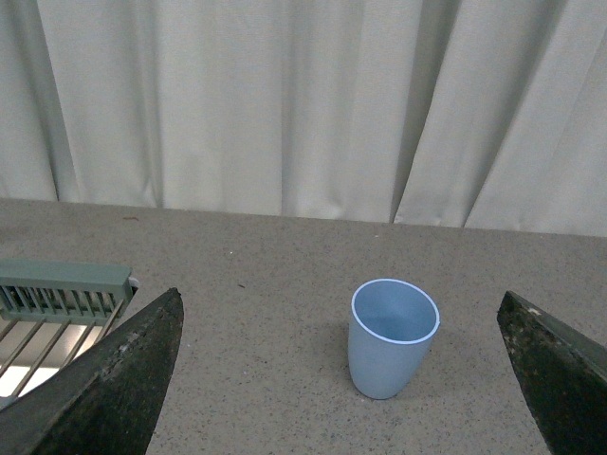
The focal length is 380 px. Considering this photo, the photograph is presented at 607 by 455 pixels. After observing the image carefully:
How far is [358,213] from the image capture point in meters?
0.651

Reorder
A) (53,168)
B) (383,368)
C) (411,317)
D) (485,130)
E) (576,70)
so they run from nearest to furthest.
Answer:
(383,368) < (411,317) < (576,70) < (485,130) < (53,168)

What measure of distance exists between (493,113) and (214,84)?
412 millimetres

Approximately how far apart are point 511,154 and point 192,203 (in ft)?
1.707

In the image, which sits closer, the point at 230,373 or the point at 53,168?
the point at 230,373

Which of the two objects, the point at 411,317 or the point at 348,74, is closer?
the point at 411,317

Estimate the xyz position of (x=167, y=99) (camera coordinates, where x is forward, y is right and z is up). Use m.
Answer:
(0.556, -0.200, 0.198)

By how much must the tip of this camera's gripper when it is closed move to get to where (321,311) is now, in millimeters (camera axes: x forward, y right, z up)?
(373, 15, -76)

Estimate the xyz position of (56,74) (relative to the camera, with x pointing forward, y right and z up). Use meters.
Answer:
(0.525, -0.345, 0.223)

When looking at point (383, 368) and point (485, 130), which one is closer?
point (383, 368)

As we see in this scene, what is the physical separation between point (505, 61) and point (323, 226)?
0.354 metres

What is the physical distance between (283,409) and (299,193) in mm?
363

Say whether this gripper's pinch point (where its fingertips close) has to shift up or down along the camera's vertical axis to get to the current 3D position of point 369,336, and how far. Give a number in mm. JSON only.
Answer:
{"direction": "down", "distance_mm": 65}

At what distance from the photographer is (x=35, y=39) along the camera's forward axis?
52.6 cm

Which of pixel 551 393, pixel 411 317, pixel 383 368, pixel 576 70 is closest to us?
pixel 551 393

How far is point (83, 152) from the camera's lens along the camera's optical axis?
1.957 feet

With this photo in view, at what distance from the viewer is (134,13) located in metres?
0.509

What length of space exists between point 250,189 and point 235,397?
35.1cm

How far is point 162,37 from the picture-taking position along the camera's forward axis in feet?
1.676

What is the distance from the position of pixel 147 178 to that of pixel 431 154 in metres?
0.469

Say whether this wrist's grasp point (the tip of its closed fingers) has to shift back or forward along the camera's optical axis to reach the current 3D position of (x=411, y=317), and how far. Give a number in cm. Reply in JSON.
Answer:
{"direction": "forward", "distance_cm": 27.4}

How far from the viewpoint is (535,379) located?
0.277 ft

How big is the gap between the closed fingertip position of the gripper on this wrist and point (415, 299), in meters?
0.287

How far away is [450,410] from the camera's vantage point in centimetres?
37.5

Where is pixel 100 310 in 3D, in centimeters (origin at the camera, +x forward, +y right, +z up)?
(48.6, -26.3, -10.0)

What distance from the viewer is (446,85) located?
1.683 ft

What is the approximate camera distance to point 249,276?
52.2 centimetres
